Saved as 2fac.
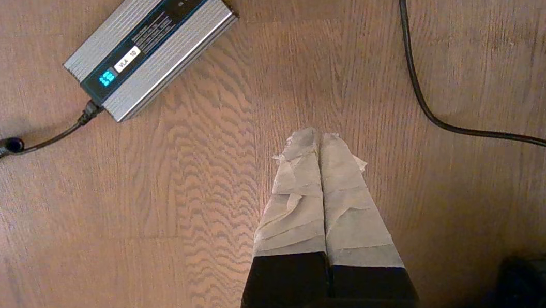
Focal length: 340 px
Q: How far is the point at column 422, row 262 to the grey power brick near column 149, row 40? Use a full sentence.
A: The Euclidean distance from the point at column 422, row 262 to the grey power brick near column 149, row 40 measures 0.541 meters.
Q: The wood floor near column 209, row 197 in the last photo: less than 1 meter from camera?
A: yes
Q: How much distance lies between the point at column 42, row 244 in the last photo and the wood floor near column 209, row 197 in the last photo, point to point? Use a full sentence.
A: The straight-line distance between the point at column 42, row 244 in the last photo and the wood floor near column 209, row 197 in the last photo is 0.317 meters.
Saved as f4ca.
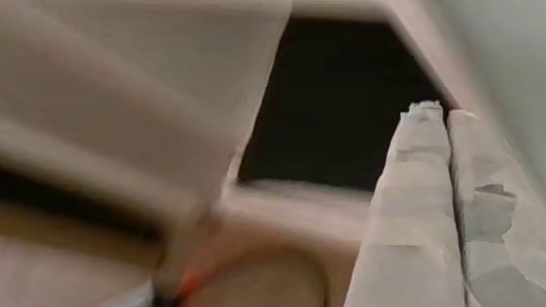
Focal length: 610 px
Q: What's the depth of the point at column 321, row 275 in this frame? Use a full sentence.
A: From the viewpoint of this photo, the point at column 321, row 275 is 0.900 meters away.
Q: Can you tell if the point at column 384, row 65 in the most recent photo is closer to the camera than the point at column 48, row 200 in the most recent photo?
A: yes
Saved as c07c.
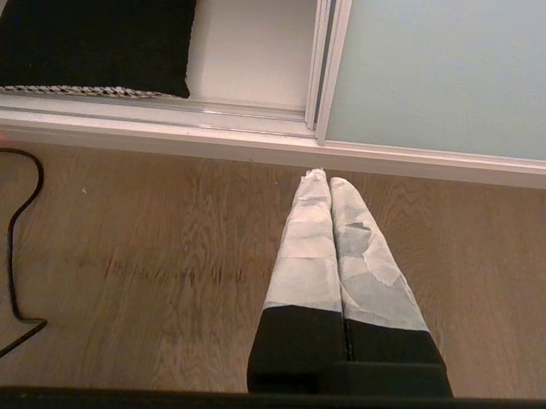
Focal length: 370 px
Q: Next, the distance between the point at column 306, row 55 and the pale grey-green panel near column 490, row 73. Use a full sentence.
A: The direct distance between the point at column 306, row 55 and the pale grey-green panel near column 490, row 73 works out to 0.433 meters.
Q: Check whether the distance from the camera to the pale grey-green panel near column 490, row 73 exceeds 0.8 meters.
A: no
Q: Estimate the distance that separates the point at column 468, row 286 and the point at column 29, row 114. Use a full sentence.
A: In the real scene, the point at column 468, row 286 and the point at column 29, row 114 are separated by 0.983 meters, point to point.
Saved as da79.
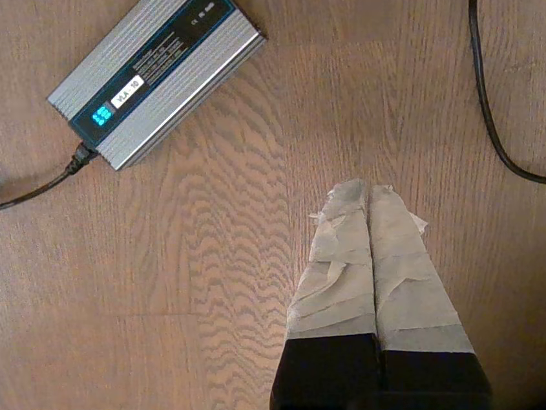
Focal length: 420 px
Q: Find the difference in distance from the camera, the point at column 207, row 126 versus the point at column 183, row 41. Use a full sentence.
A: Behind the point at column 183, row 41, at a greater camera distance, sits the point at column 207, row 126, by 0.071 meters.
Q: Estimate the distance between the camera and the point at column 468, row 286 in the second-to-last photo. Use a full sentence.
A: Looking through the camera, the point at column 468, row 286 in the second-to-last photo is about 0.718 meters away.
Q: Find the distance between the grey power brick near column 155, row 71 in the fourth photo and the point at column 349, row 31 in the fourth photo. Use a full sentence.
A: The Euclidean distance from the grey power brick near column 155, row 71 in the fourth photo to the point at column 349, row 31 in the fourth photo measures 0.213 meters.
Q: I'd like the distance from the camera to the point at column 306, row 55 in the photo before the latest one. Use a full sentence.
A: The z-distance from the camera to the point at column 306, row 55 in the photo before the latest one is 0.867 meters.
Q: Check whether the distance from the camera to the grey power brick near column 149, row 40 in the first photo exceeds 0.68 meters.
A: no
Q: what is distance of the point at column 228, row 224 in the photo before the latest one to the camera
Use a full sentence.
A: The point at column 228, row 224 in the photo before the latest one lies at roughly 0.771 meters from the camera.
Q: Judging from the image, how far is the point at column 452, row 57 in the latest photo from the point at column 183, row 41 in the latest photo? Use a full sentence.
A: The vector from the point at column 452, row 57 in the latest photo to the point at column 183, row 41 in the latest photo has a length of 0.291 meters.
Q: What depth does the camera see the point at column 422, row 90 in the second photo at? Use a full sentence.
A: The z-distance from the camera to the point at column 422, row 90 in the second photo is 0.725 meters.
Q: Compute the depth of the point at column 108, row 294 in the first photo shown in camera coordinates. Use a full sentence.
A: In camera coordinates, the point at column 108, row 294 in the first photo shown has a depth of 0.616 meters.
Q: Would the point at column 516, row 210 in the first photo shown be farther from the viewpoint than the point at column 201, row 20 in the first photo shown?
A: yes
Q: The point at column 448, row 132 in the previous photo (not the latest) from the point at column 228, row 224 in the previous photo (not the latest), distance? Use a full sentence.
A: The point at column 448, row 132 in the previous photo (not the latest) and the point at column 228, row 224 in the previous photo (not the latest) are 0.471 meters apart.
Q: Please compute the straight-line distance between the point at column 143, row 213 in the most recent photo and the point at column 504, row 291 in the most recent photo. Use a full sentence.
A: The 3D distance between the point at column 143, row 213 in the most recent photo and the point at column 504, row 291 in the most recent photo comes to 0.474 meters.
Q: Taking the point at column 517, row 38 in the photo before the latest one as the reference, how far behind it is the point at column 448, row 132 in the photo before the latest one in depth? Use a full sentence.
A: From the viewpoint, the point at column 448, row 132 in the photo before the latest one is farther than the point at column 517, row 38 in the photo before the latest one by approximately 0.194 meters.
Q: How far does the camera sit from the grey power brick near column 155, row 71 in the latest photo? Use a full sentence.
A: Seen from the camera, the grey power brick near column 155, row 71 in the latest photo lies at a depth of 0.455 meters.
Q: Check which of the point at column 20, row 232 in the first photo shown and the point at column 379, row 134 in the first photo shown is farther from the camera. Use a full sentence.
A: Of the point at column 20, row 232 in the first photo shown and the point at column 379, row 134 in the first photo shown, the one farther from the camera is the point at column 20, row 232 in the first photo shown.
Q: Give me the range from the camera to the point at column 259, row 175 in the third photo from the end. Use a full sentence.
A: The point at column 259, row 175 in the third photo from the end lies at roughly 0.836 meters from the camera.
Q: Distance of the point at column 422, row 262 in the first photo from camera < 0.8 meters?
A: yes
